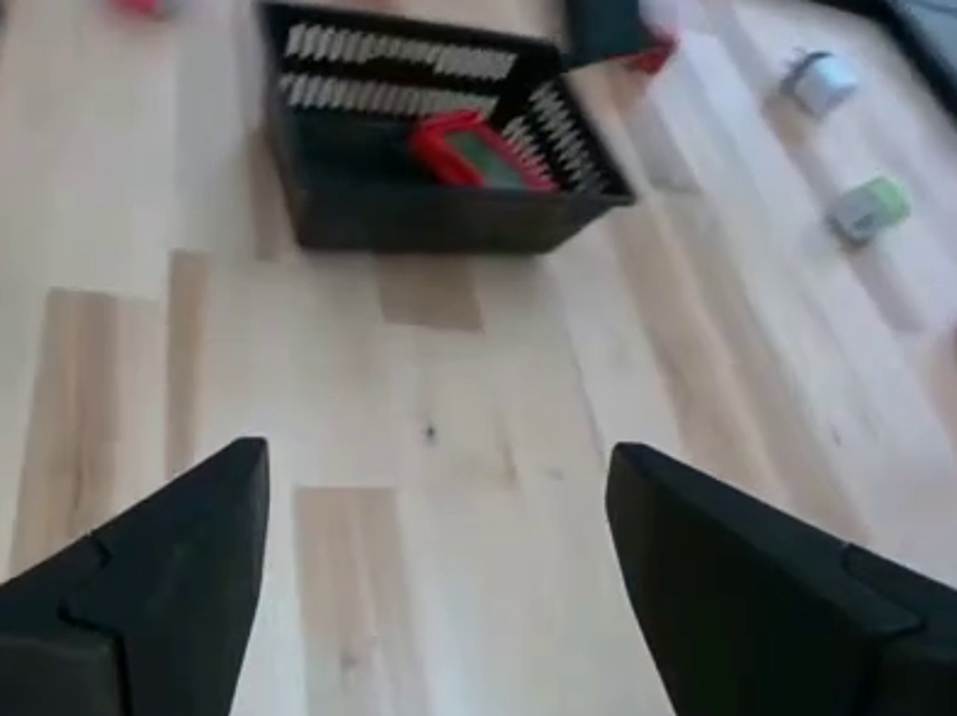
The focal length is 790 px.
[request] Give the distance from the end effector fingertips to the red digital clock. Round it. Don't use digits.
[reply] Eleven inches.
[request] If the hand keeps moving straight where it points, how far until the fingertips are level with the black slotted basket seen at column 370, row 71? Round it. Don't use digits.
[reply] Twelve inches.
